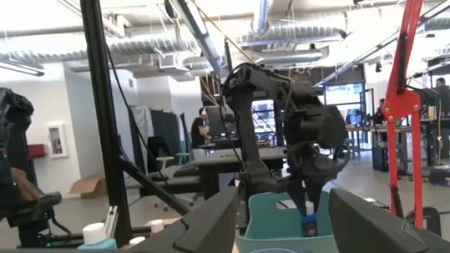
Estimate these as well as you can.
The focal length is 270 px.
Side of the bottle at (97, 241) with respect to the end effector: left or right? Left.
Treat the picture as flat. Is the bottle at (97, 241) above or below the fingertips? Below.
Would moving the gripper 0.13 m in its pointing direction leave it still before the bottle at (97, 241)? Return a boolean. True
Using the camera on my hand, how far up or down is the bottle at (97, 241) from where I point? 0.196 m down.
